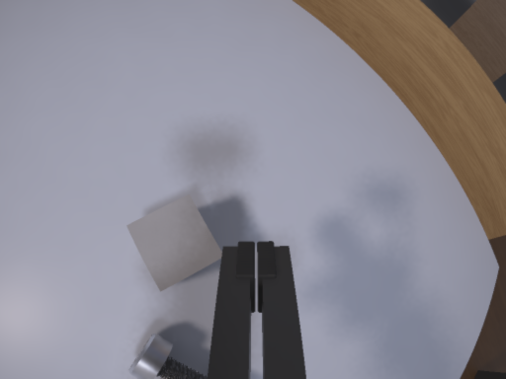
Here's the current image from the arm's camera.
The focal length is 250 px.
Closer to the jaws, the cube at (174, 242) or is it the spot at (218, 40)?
The cube at (174, 242).
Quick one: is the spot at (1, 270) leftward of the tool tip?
Yes.
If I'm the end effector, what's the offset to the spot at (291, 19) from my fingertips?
2.4 in to the right, 5.3 in up and 14.6 in forward.
